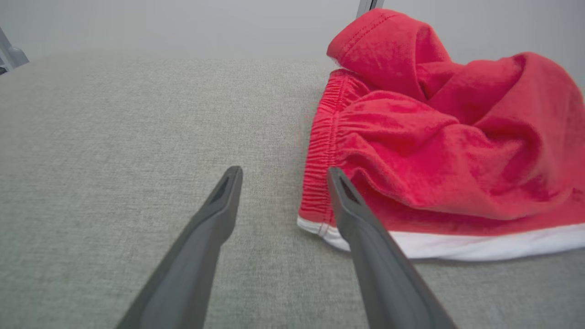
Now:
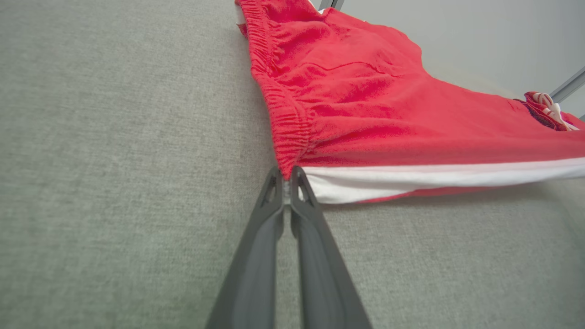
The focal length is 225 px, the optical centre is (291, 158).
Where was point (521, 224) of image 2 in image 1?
out of view
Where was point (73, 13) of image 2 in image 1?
[134, 105]
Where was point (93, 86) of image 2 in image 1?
[155, 181]
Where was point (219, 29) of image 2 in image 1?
[259, 97]
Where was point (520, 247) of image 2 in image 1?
out of view
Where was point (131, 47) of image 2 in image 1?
[184, 133]
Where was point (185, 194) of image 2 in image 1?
[243, 297]
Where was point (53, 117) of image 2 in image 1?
[123, 220]
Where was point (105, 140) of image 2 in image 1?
[168, 240]
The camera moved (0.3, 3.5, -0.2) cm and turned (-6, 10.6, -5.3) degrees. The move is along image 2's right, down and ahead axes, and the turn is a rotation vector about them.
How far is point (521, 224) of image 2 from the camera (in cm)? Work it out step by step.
In image 1: out of view, so can't triangulate
Estimated depth ~ 17.5 cm
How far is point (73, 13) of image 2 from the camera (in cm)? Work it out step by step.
In image 1: (134, 105)
Lens distortion: too large to triangulate
Estimated depth ~ 17.4 cm
